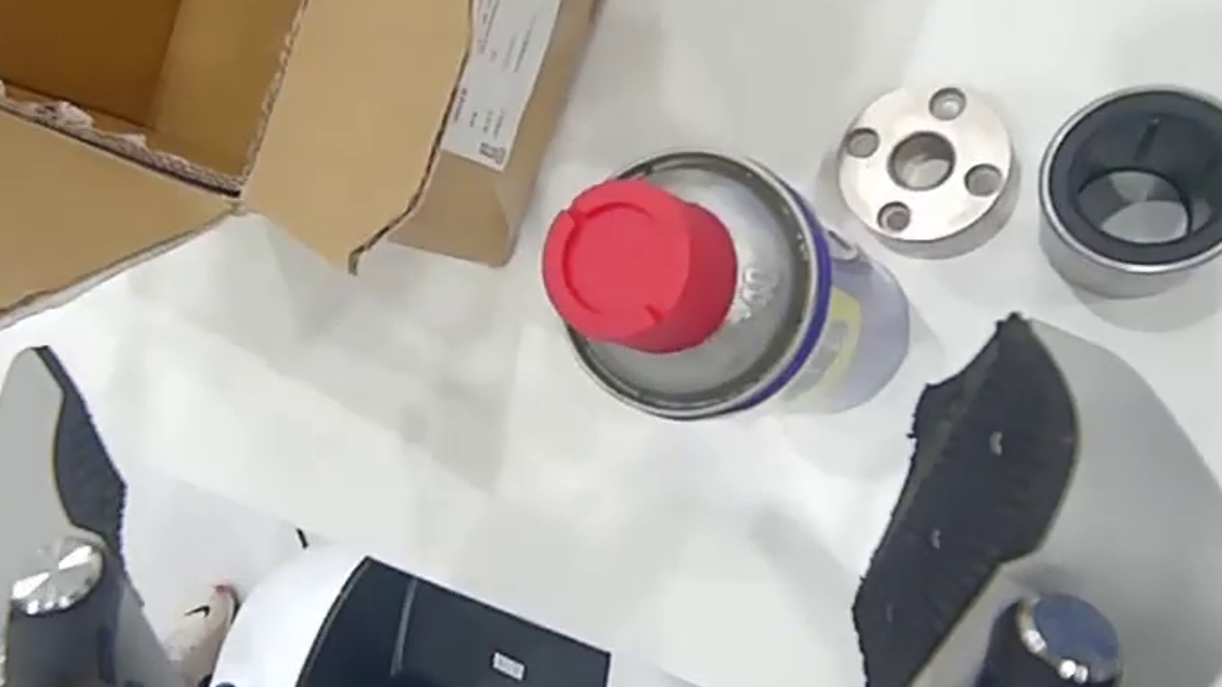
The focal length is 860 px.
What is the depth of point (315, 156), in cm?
23.0
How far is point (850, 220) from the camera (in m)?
0.325
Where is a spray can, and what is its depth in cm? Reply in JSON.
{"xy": [700, 288], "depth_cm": 16.6}
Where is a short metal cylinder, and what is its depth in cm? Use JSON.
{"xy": [924, 158], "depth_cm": 30.8}
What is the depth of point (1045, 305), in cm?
28.5
